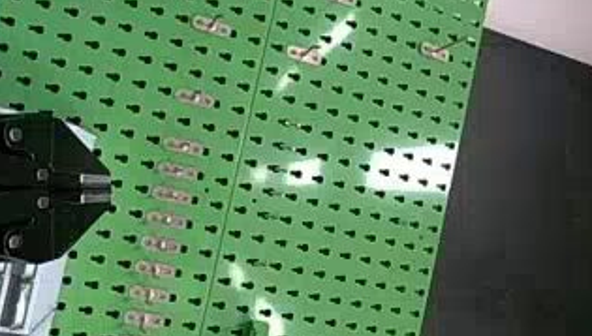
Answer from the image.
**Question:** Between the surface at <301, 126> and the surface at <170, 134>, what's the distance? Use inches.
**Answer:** Around 10.9 inches, point to point.

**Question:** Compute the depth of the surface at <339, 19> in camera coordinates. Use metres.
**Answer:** 0.902 metres or so.

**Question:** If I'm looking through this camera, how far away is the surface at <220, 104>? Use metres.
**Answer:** I'd say 0.825 metres.

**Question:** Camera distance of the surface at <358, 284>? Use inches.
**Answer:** Around 35.2 inches.

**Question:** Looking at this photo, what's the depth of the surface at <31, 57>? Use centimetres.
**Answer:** Depth: 74.2 centimetres.

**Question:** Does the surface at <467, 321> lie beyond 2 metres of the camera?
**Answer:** no

